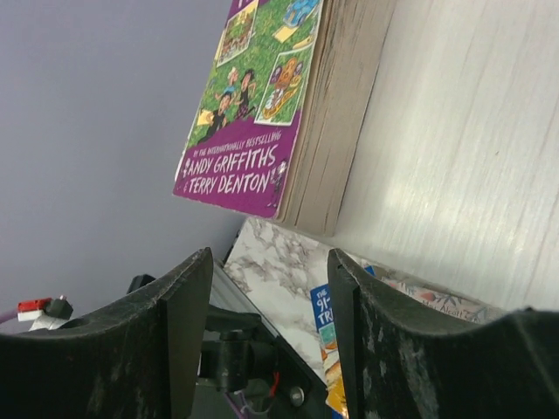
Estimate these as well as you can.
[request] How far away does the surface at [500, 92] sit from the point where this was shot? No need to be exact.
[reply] 0.13 m or so.
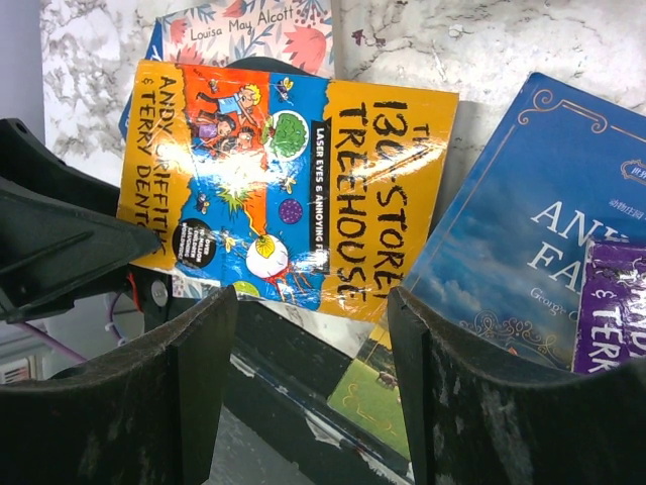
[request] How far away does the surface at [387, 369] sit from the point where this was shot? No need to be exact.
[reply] 0.23 m or so.
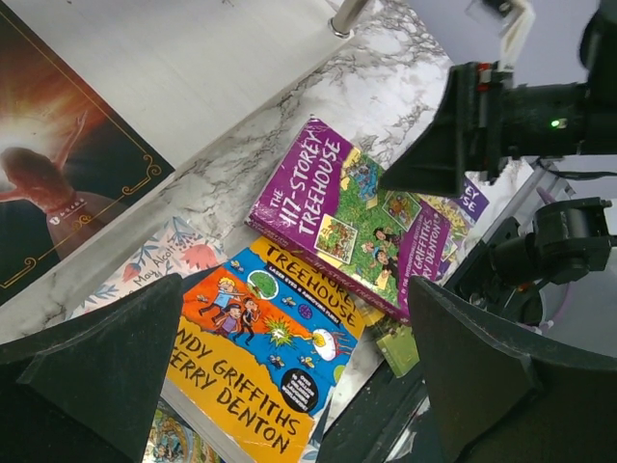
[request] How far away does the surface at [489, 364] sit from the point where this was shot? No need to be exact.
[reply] 0.08 m or so.
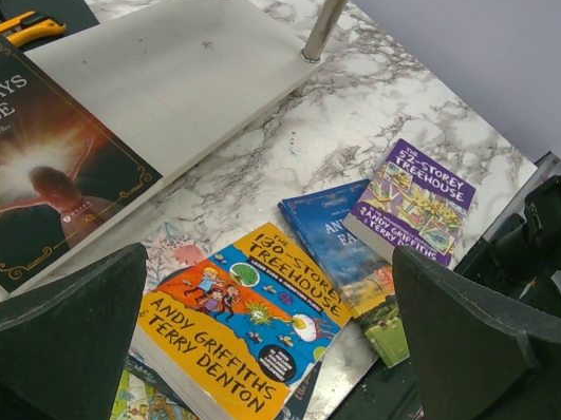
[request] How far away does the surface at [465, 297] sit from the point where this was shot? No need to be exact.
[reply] 0.09 m or so.
